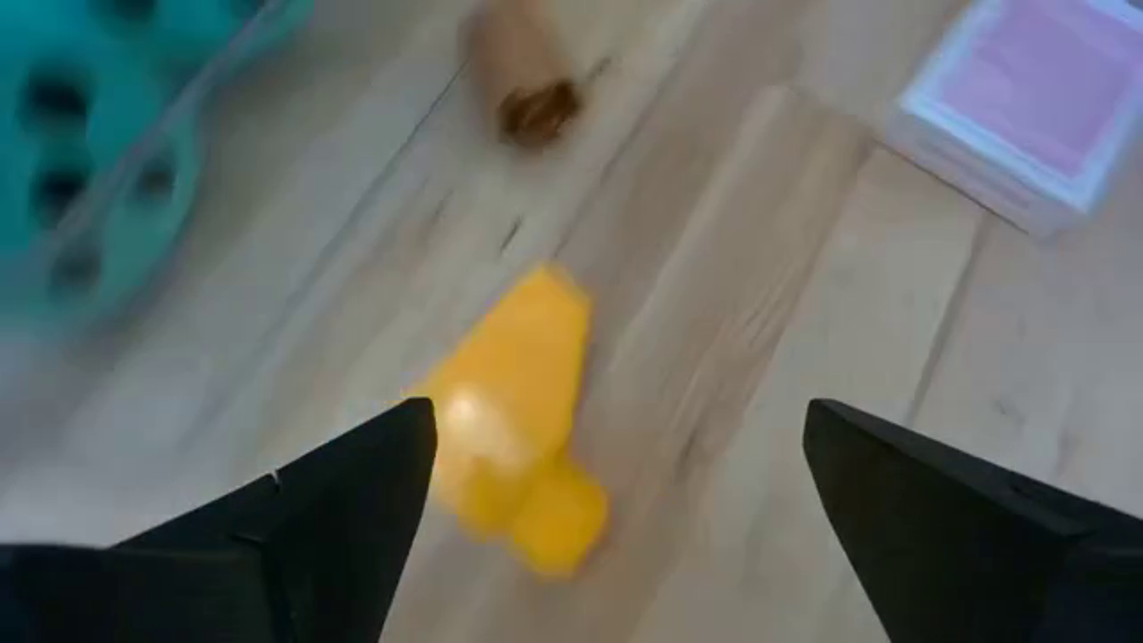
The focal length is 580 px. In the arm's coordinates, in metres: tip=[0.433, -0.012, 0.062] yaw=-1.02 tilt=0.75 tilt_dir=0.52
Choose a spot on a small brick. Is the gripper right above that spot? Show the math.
Small brick: pixel (509, 420)
Where the gripper would land: (604, 478)
Offset right in the image: about -0.026 m
Offset up in the image: about 0.010 m
Image right, in the arm's axes = (cos(yaw), sin(yaw)) = (cos(-1.02), sin(-1.02)) = (0.523, -0.852)
Image up, in the arm's axes = (-sin(yaw), cos(yaw)) = (0.852, 0.523)
Move = offset right * image right + offset up * image up = -0.026 * (0.523, -0.852) + 0.010 * (0.852, 0.523) = (-0.005, 0.027) m
Target = tip + move = (0.433, -0.012) + (-0.005, 0.027) = (0.428, 0.015) m
Length of the move = sqrt((-0.005)^2 + 0.027^2) = 0.027 m
Lined up (within 0.02 m)? 0.027 >= 0.02, so no
